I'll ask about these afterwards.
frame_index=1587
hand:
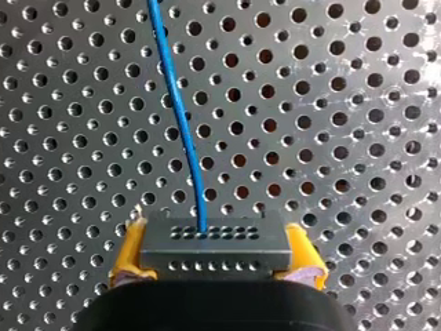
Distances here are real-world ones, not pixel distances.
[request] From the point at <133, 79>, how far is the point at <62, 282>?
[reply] That's roughly 5.7 inches.
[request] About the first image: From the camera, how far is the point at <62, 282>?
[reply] Looks like 11.0 inches.
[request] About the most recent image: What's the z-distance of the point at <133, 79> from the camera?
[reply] It's roughly 10.0 inches from the lens.
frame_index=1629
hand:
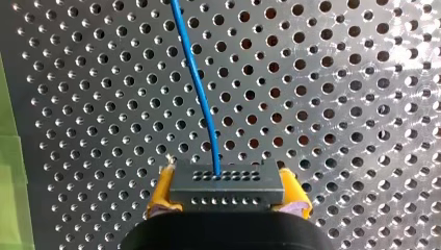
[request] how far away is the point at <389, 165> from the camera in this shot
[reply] Looks like 9.8 inches.
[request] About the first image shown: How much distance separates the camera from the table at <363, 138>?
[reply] Somewhere near 9.7 inches.
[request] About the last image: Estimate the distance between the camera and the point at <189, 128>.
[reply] It's about 10.4 inches away.
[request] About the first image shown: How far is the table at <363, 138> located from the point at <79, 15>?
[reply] Somewhere around 7.3 inches.
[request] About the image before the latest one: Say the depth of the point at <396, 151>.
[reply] The camera is 9.7 inches from the point at <396, 151>.
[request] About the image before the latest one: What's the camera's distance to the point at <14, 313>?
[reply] It's 11.3 inches away.
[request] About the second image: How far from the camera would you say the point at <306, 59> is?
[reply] Roughly 9.5 inches from the viewpoint.
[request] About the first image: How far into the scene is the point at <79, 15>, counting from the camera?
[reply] 9.9 inches from the camera.
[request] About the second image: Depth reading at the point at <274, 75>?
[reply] That's 9.7 inches.
